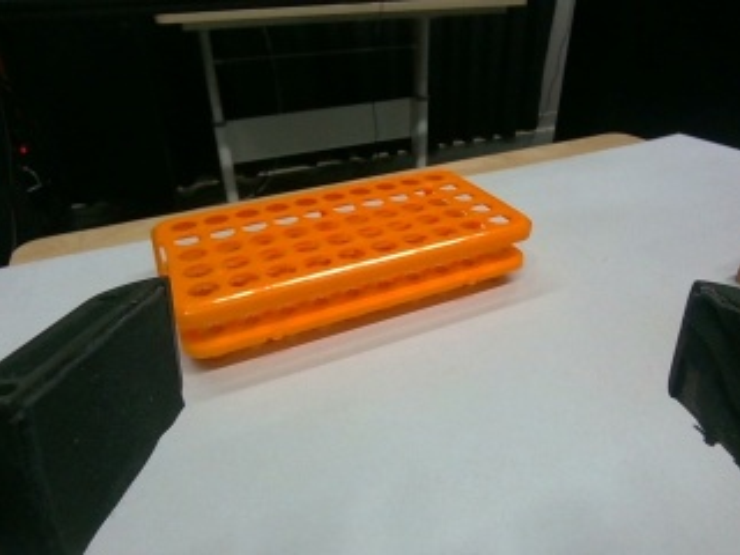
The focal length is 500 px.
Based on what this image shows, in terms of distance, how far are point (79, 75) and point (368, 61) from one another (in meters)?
1.081

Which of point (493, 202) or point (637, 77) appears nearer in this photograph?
point (493, 202)

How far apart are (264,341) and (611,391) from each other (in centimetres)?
20.0

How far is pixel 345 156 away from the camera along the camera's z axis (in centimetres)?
240.3

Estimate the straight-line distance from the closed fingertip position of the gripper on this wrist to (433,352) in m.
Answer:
0.199

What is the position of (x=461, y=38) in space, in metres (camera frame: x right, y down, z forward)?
(0.426, -1.116, 2.329)

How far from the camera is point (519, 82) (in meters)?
2.568

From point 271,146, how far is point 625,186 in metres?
1.490

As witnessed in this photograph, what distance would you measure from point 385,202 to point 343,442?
19.6 centimetres

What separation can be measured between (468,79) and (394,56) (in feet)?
1.571

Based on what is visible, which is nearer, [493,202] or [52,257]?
[493,202]

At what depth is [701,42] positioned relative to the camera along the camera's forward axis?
1.111 m

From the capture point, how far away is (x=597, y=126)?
1.489 m

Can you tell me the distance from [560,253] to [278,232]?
0.743 feet

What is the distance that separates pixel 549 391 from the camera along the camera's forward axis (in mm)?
275

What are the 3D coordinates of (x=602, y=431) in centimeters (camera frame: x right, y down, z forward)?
(11.8, 7.8, 25.1)

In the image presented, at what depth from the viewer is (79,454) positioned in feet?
0.215

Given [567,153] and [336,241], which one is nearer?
[336,241]

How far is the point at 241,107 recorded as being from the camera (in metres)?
1.936

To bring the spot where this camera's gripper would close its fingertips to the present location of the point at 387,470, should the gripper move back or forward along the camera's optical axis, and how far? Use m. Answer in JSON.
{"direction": "forward", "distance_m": 0.121}

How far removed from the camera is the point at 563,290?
0.361 metres

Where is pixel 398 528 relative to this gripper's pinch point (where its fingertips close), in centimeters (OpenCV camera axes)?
(0.1, 9.8, 9.7)

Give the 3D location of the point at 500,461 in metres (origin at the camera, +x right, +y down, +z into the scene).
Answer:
(0.062, 0.088, 0.238)

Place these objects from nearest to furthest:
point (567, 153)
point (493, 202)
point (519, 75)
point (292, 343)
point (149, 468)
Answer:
point (149, 468) → point (292, 343) → point (493, 202) → point (567, 153) → point (519, 75)

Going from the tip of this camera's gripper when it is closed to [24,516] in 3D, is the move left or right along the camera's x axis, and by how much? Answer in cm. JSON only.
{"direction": "left", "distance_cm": 5.2}

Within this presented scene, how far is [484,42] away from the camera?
238.9 cm

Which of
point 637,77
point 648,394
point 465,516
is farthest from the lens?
point 637,77
